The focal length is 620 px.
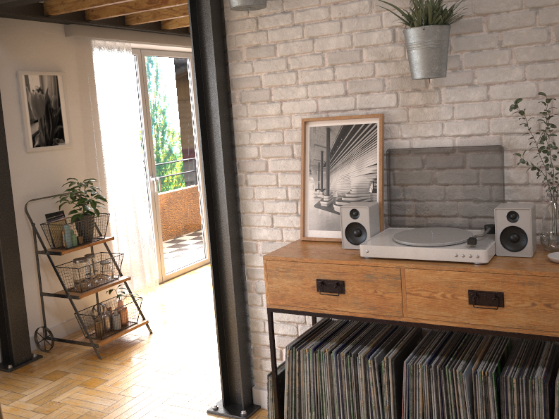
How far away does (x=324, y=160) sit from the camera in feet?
9.61

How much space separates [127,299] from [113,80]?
1.84 m

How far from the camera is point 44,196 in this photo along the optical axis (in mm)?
4669

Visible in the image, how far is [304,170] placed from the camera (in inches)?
117

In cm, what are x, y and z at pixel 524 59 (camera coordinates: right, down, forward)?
(100, -61, 248)

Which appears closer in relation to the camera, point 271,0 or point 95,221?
point 271,0

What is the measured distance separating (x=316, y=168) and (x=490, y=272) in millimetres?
1010

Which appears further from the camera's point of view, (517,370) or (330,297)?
(330,297)

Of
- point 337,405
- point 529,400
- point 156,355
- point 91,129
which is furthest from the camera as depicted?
point 91,129

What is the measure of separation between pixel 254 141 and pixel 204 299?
8.63 feet

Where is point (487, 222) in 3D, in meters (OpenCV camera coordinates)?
(0.88, 0.05, 2.63)

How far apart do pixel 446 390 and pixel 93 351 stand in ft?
9.31

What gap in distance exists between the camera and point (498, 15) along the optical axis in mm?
2498

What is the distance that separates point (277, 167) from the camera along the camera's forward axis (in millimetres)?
3143

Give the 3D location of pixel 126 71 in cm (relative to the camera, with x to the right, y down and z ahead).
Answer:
(-130, -117, 528)

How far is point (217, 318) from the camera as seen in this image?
3382 millimetres

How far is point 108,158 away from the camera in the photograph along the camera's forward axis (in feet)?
17.0

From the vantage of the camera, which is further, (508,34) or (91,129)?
(91,129)

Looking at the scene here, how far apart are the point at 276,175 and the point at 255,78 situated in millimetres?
501

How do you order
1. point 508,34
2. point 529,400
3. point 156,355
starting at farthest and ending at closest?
point 156,355 > point 508,34 > point 529,400

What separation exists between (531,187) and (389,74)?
2.58ft

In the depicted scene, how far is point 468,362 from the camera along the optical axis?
2470 millimetres

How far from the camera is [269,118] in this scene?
10.2 feet
